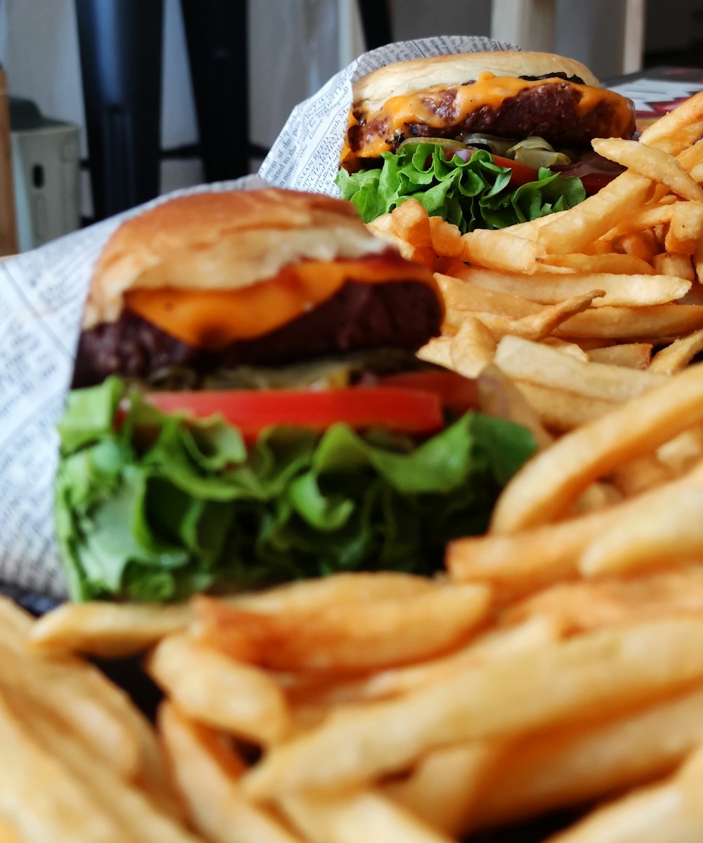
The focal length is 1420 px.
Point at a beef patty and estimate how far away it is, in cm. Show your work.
Pixel: (277, 346)
Edge pixels: (76, 362), (441, 313)
Span in the image = √((441 − 76)² + (362 − 313)²) = 368 px
Real span ≈ 9.9 cm
Distance = focal length × real span ÷ span in the image = 1420 × 9.9 ÷ 368 = 38.2 cm
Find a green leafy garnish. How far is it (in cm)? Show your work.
Pixel: (261, 499)
Edge pixels: (55, 506), (510, 475)
Span in the image = √((510 − 55)² + (506 − 475)²) = 456 px
Real span ≈ 11.5 cm
Distance = focal length × real span ÷ span in the image = 1420 × 11.5 ÷ 456 = 35.8 cm
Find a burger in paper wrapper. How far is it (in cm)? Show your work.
Pixel: (265, 405)
Edge pixels: (66, 409), (529, 435)
Span in the image = √((529 − 66)² + (435 − 409)²) = 464 px
Real span ≈ 12.0 cm
Distance = focal length × real span ÷ span in the image = 1420 × 12.0 ÷ 464 = 36.7 cm
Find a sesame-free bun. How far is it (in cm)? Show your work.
Pixel: (222, 244)
Edge pixels: (93, 274), (356, 216)
Span in the image = √((356 − 93)² + (274 − 216)²) = 269 px
Real span ≈ 7.2 cm
Distance = focal length × real span ÷ span in the image = 1420 × 7.2 ÷ 269 = 38.0 cm
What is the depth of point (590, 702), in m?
0.288
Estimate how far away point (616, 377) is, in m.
0.426
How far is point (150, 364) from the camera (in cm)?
37.5
